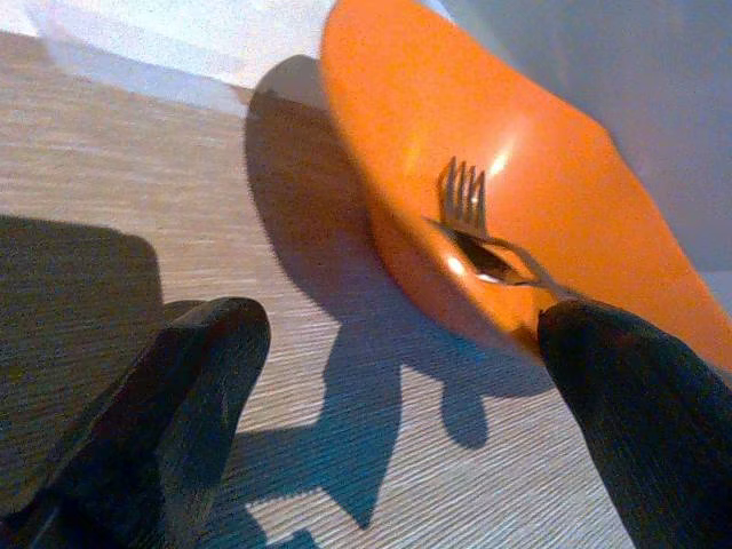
Operator: Quick one: depth of pixel <141, 236>, in millimetres? Leave out the unit.
Robot: 130
Operator: How far is pixel <244, 61> from me, looking through this camera, in millimetres? Leave out the unit.
Robot: 208
Operator: what's the real distance pixel <577, 50> to the bowl @ <538, 206>
Use millimetres. Leave out the unit.
Robot: 100
Operator: So how far away from us is the bowl @ <538, 206> in this picture, in millimetres? Leave out the unit.
Robot: 234
Operator: Find the distance between pixel <523, 527> and pixel <199, 397>. Use millimetres. Leave out the unit.
Robot: 123
